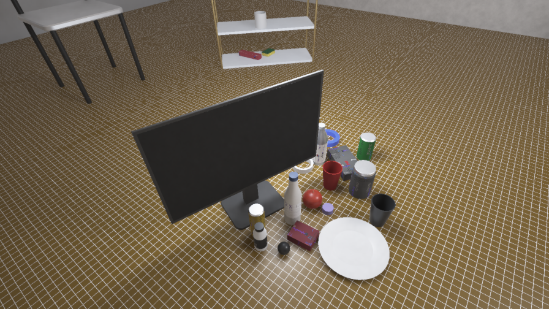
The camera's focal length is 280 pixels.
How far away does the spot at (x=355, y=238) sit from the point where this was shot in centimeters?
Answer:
99.6 centimeters
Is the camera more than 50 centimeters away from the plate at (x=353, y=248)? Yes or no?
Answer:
Yes
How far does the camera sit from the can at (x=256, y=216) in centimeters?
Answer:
92.2 centimeters
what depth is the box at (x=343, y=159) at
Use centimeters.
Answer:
125.6 centimeters
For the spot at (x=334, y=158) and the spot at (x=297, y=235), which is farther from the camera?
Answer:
The spot at (x=334, y=158)
